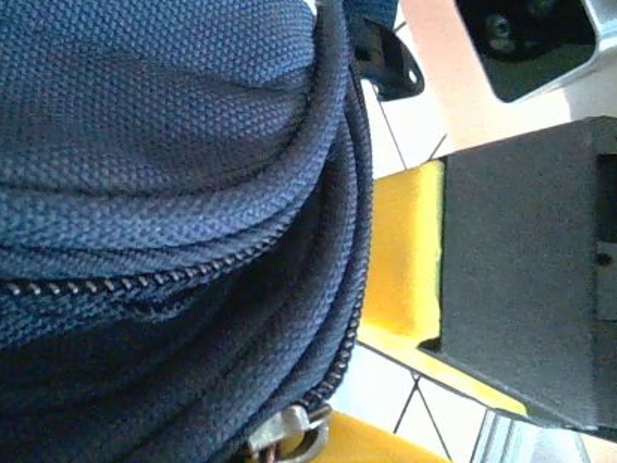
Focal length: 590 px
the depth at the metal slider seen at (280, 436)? 7 cm
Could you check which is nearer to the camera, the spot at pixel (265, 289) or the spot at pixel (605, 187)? the spot at pixel (265, 289)
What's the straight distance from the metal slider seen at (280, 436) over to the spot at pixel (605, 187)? 9 cm
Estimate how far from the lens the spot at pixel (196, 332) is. 7 cm
